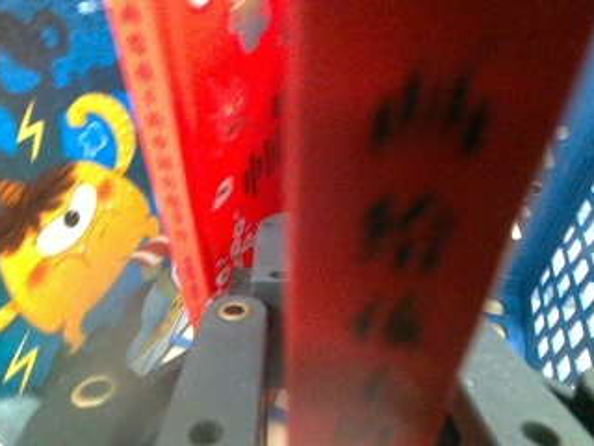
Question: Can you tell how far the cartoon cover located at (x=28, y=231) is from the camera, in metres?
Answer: Maybe 0.159 metres.

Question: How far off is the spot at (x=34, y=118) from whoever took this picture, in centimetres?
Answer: The camera is 15.1 centimetres from the spot at (x=34, y=118).

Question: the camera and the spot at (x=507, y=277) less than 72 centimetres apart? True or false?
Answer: true

